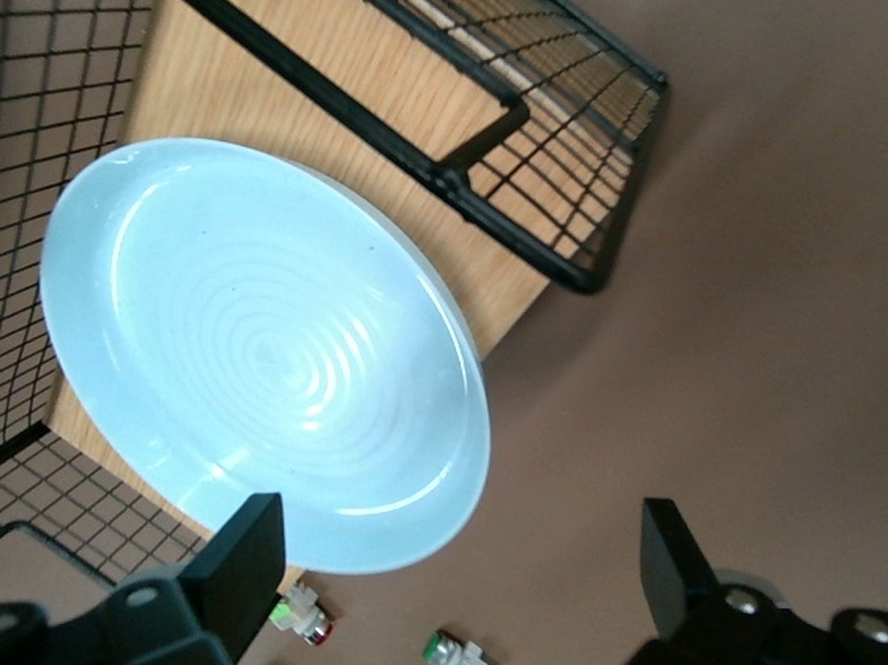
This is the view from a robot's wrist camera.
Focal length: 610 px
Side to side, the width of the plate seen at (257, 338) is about 18.0 cm.
